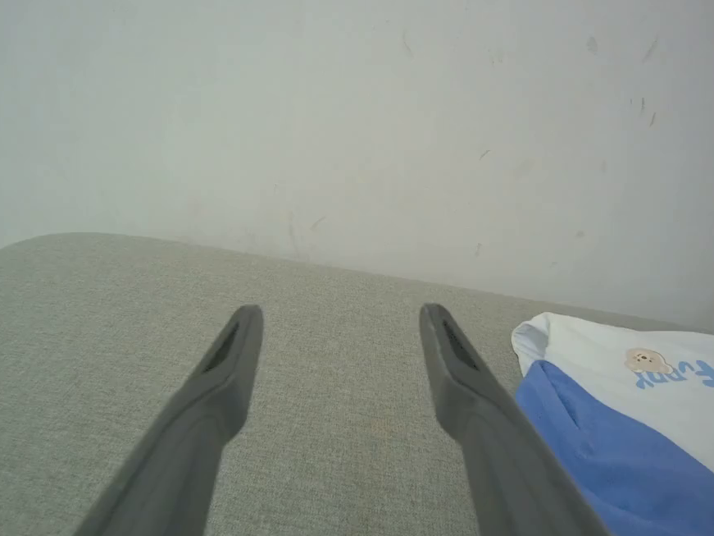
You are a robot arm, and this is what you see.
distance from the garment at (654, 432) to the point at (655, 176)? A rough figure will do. around 41 centimeters
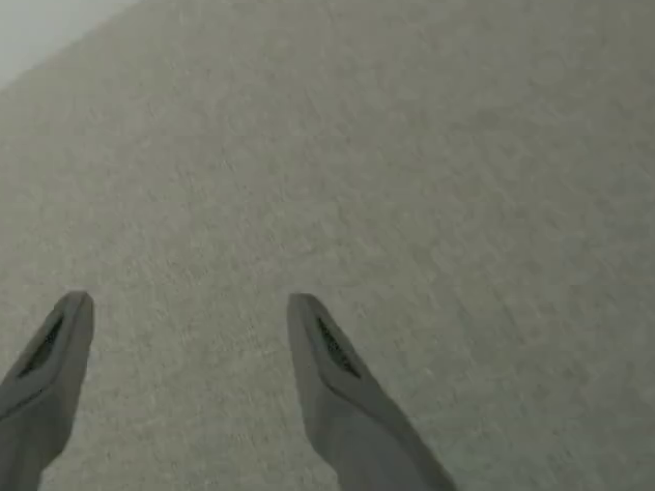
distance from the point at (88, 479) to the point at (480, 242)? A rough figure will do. around 16 centimeters
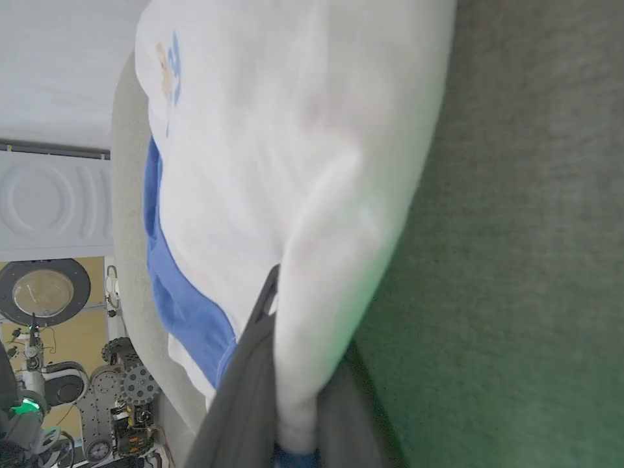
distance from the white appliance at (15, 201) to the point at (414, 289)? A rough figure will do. around 141 centimeters
